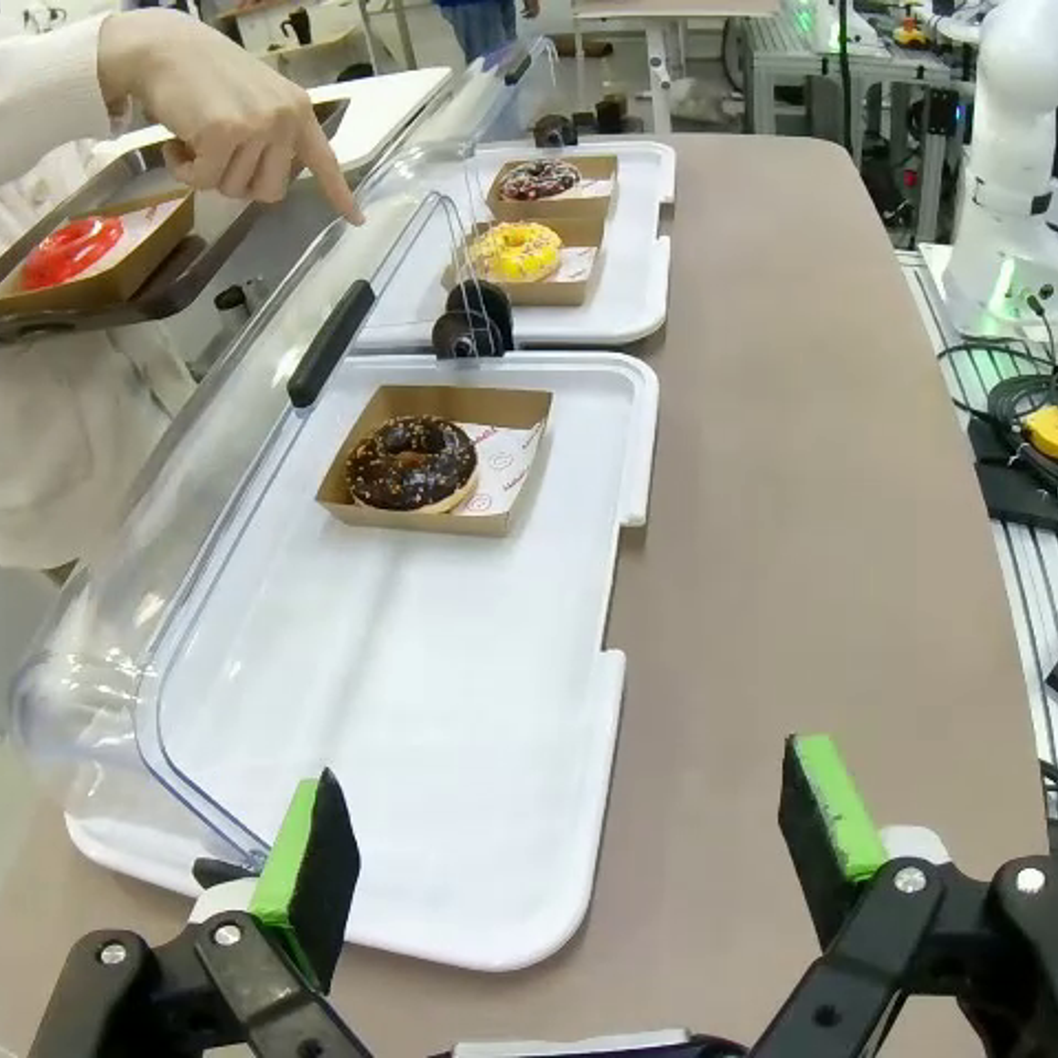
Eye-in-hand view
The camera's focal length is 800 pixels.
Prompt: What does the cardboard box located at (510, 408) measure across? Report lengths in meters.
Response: 0.146 meters

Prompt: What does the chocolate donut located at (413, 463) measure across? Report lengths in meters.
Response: 0.090 meters

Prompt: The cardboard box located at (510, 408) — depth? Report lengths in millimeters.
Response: 599 millimeters

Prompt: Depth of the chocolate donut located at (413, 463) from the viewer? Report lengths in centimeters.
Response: 55.4 centimeters

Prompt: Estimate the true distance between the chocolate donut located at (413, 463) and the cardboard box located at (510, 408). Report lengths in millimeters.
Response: 94 millimeters

